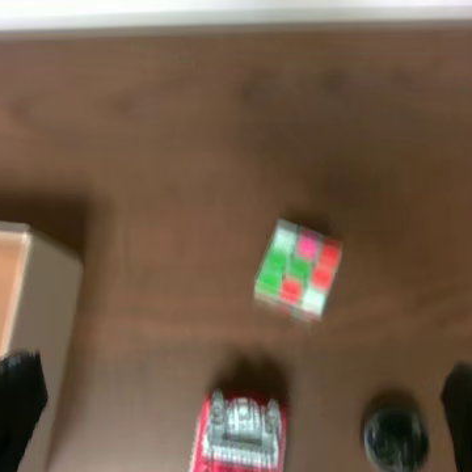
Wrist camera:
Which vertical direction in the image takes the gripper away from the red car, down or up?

up

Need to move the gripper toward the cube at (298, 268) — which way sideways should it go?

right

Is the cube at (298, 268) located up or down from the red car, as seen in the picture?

up

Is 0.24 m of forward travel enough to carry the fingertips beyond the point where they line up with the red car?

Yes

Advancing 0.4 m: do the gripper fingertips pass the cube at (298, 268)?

Yes

